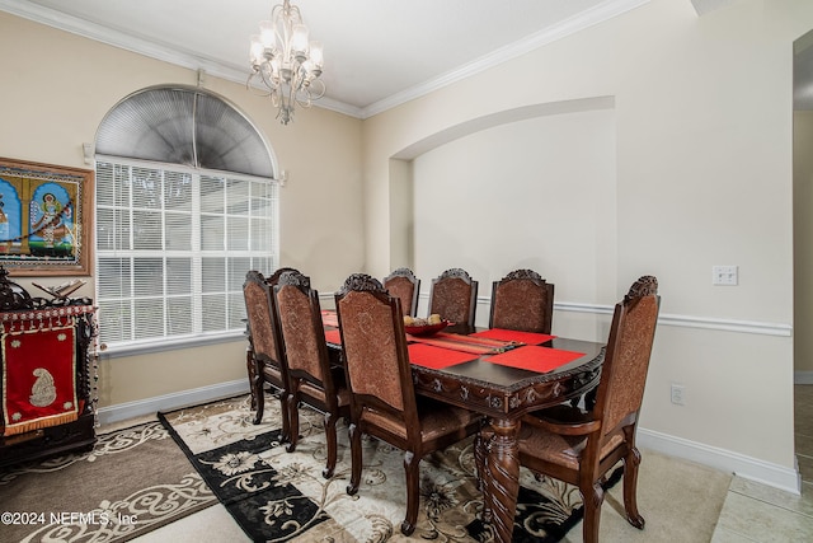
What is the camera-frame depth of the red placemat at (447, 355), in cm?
198.3
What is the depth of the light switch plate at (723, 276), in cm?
236.9
